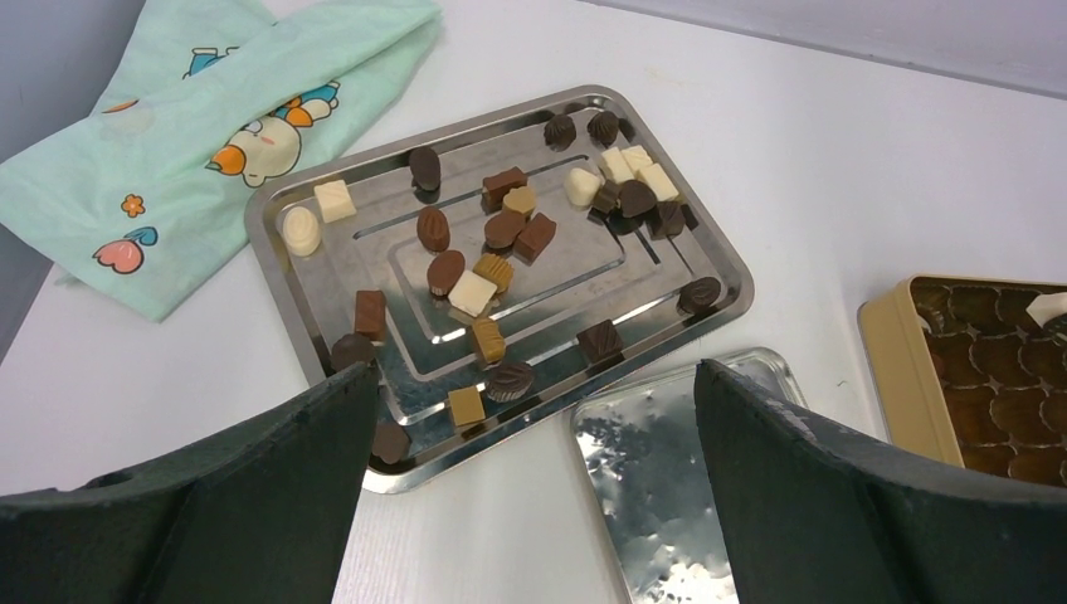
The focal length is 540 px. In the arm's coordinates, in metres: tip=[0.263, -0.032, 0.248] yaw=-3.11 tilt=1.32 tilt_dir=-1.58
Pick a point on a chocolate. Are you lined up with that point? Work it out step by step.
Chocolate: pixel (432, 227)
Where the gripper would land if it went straight down: (487, 482)
Gap right in the picture ≈ -0.049 m
Gap up in the picture ≈ 0.186 m
Picture right, in the arm's axes = (cos(yaw), sin(yaw)) = (cos(-3.11), sin(-3.11)) = (-1.000, -0.032)
Picture up, in the arm's axes = (-sin(yaw), cos(yaw)) = (0.032, -1.000)
Move = gap right × picture right + gap up × picture up = -0.049 × (-1.000, -0.032) + 0.186 × (0.032, -1.000) = (0.055, -0.184) m
Target = tip + move = (0.263, -0.032) + (0.055, -0.184) = (0.318, -0.216) m
Length of the move = √(0.055² + (-0.184)²) = 0.192 m
Lined up (within 0.02 m)? 0.192 ≥ 0.02, so no
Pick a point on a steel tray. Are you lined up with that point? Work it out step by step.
Steel tray: pixel (609, 273)
Where the gripper would land if it went straight down: (487, 482)
Gap right in the picture ≈ 0.094 m
Gap up in the picture ≈ 0.163 m
Picture right, in the arm's axes = (cos(yaw), sin(yaw)) = (cos(-3.11), sin(-3.11)) = (-1.000, -0.032)
Picture up, in the arm's axes = (-sin(yaw), cos(yaw)) = (0.032, -1.000)
Move = gap right × picture right + gap up × picture up = 0.094 × (-1.000, -0.032) + 0.163 × (0.032, -1.000) = (-0.089, -0.166) m
Target = tip + move = (0.263, -0.032) + (-0.089, -0.166) = (0.174, -0.198) m
Length of the move = √((-0.089)² + (-0.166)²) = 0.188 m
Lined up (within 0.02 m)? 0.188 ≥ 0.02, so no
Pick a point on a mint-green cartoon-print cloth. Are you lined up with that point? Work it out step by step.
Mint-green cartoon-print cloth: pixel (242, 97)
Where the gripper would land if it went straight down: (487, 482)
Gap right in the picture ≈ -0.198 m
Gap up in the picture ≈ 0.271 m
Picture right, in the arm's axes = (cos(yaw), sin(yaw)) = (cos(-3.11), sin(-3.11)) = (-1.000, -0.032)
Picture up, in the arm's axes = (-sin(yaw), cos(yaw)) = (0.032, -1.000)
Move = gap right × picture right + gap up × picture up = -0.198 × (-1.000, -0.032) + 0.271 × (0.032, -1.000) = (0.207, -0.265) m
Target = tip + move = (0.263, -0.032) + (0.207, -0.265) = (0.470, -0.297) m
Length of the move = √(0.207² + (-0.265)²) = 0.336 m
Lined up (within 0.02 m)? 0.336 ≥ 0.02, so no
